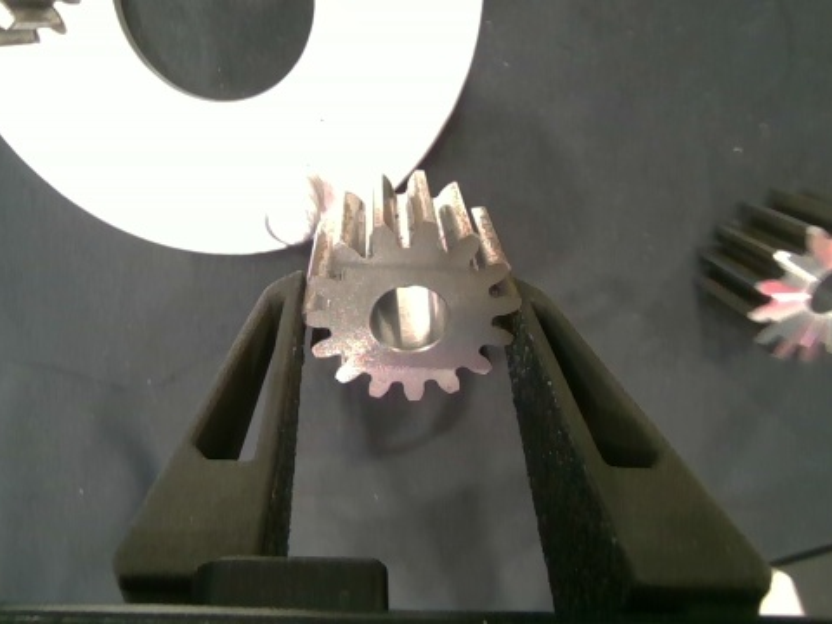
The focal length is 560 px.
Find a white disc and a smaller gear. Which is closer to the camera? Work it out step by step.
White disc: at (234, 165), depth ≈ 15.9 cm
Smaller gear: at (354, 326), depth ≈ 10.9 cm
Comparison: 10.9 < 15.9
Closer to the camera: smaller gear
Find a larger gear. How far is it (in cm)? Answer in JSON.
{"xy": [820, 283], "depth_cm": 16.7}
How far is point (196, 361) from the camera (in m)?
0.196
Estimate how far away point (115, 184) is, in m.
0.159
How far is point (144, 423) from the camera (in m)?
0.205
